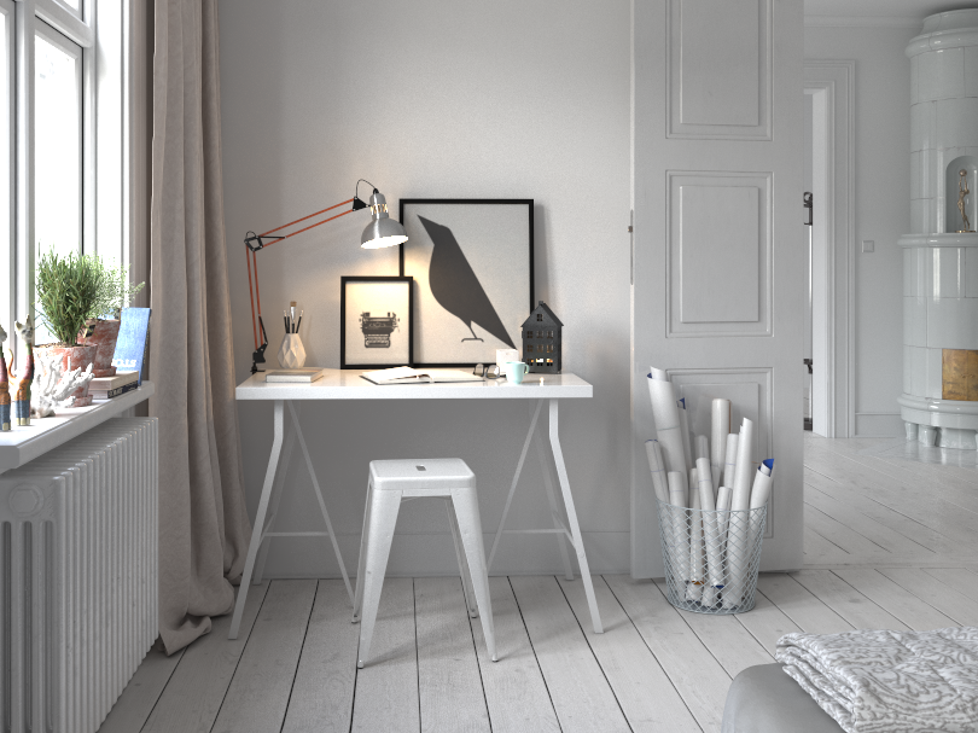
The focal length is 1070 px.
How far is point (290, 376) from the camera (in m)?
3.474
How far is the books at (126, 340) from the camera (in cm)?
292.7
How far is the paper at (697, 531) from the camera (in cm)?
365.3
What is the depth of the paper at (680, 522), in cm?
363.4
